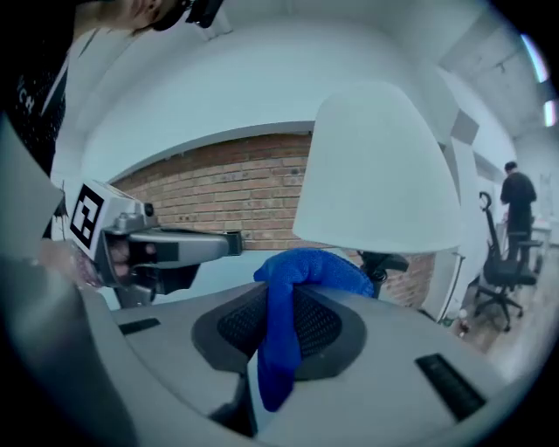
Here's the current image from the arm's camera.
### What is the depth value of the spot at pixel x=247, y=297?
76mm

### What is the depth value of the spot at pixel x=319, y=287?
91mm

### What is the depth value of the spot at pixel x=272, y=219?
755mm

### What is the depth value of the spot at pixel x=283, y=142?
719mm

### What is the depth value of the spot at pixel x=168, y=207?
818mm

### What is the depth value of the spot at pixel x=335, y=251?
676mm

